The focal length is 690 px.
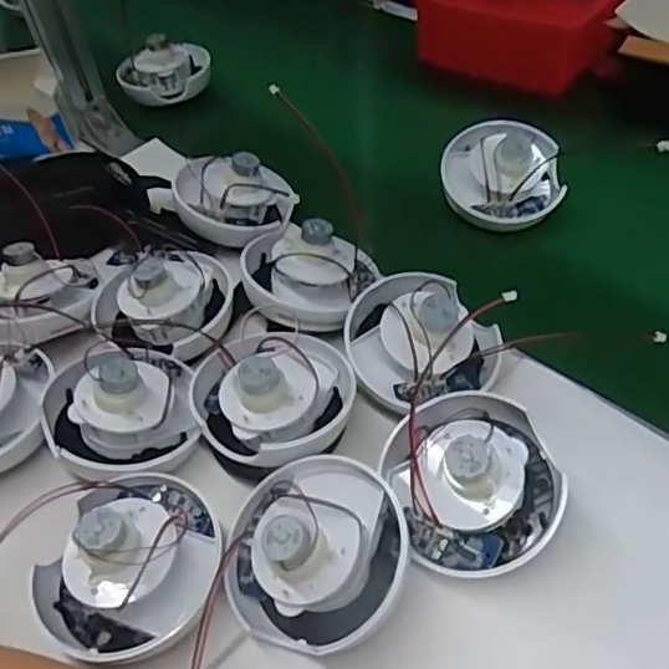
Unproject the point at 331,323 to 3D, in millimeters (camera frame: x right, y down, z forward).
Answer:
(-2, -8, 504)

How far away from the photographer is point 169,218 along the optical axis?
602mm

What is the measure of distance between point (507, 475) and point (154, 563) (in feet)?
0.651

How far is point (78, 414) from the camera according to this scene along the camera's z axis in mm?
438

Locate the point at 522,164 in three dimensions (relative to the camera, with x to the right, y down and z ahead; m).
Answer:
(0.157, -0.142, 0.577)

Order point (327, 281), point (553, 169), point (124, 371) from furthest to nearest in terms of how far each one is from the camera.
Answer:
1. point (553, 169)
2. point (327, 281)
3. point (124, 371)

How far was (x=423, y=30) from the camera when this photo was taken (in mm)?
758

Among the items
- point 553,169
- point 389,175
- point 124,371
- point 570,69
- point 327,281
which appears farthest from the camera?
point 389,175

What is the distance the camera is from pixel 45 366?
19.24 inches

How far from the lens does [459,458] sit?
37.4 centimetres

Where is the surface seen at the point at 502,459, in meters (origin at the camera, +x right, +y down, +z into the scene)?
(0.094, 0.070, 0.387)

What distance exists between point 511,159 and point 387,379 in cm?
23.7

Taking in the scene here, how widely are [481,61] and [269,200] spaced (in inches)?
13.41

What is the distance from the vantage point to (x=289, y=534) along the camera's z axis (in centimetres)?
35.3

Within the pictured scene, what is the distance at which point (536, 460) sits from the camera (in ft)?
1.372

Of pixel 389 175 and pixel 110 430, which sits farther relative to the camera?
pixel 389 175

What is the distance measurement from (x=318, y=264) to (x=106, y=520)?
0.772 feet

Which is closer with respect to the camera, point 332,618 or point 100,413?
point 332,618

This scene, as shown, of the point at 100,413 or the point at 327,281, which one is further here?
the point at 327,281

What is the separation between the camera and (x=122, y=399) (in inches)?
17.08

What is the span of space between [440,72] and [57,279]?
510 mm

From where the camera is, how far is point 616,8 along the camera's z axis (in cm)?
71.8

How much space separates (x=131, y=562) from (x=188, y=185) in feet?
1.142
